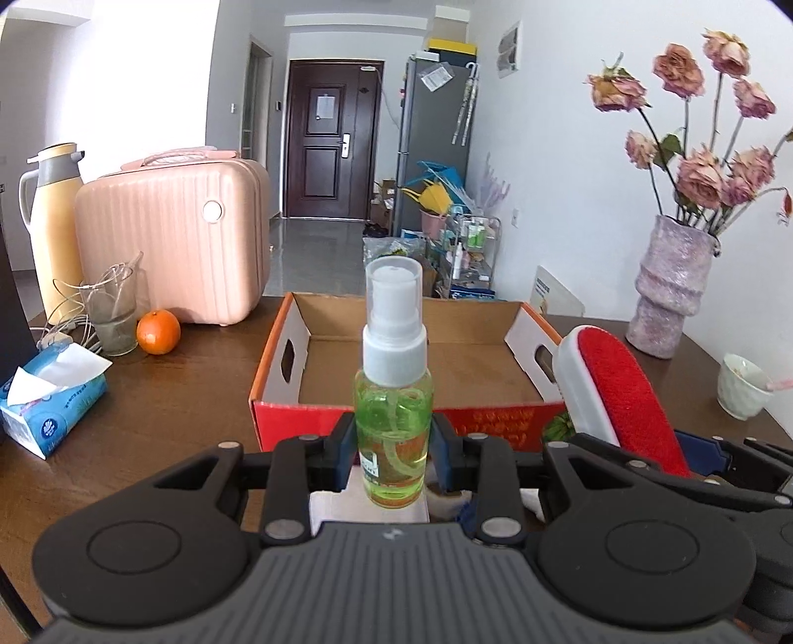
How wide is the green spray bottle, for grasping purposes?
(A) 1.1 inches
(B) 1.6 inches
(A) 1.1 inches
In this image, which is closer: the green spray bottle or the pink suitcase?
(A) the pink suitcase
(B) the green spray bottle
(B) the green spray bottle
